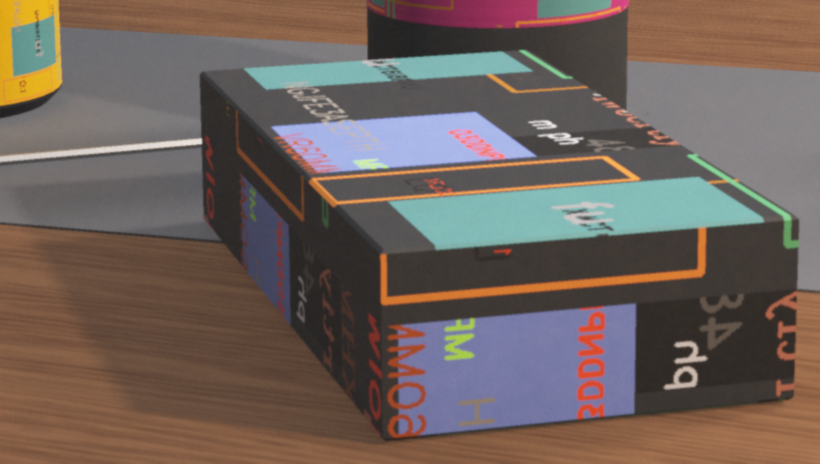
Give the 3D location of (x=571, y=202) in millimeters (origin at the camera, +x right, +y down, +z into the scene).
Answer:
(34, -6, 582)

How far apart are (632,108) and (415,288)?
308mm

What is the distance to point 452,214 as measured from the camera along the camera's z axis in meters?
0.574

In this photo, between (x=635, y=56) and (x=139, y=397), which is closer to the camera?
(x=139, y=397)

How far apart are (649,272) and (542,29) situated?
215 mm

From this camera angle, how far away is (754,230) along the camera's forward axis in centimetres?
56.9

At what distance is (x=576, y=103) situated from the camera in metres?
0.673

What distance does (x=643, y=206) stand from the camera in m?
0.579

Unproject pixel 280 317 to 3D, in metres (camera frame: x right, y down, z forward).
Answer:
(-0.030, 0.020, 0.644)

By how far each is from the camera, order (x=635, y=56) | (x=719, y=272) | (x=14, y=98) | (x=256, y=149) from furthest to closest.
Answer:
(x=635, y=56) > (x=14, y=98) > (x=256, y=149) > (x=719, y=272)

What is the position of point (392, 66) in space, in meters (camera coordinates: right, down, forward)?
(-0.005, -0.043, 0.717)

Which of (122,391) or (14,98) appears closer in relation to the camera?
(122,391)

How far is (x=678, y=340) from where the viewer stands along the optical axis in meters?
0.571

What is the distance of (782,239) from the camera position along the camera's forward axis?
571 mm

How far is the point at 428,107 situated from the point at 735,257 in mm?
124

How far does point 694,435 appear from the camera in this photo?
0.563 m

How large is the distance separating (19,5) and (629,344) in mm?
326

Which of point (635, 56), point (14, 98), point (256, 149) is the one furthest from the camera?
point (635, 56)

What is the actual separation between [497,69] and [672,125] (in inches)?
5.02

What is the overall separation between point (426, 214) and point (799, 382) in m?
0.091

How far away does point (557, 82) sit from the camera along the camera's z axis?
0.697 metres

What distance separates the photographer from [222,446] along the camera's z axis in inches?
22.02
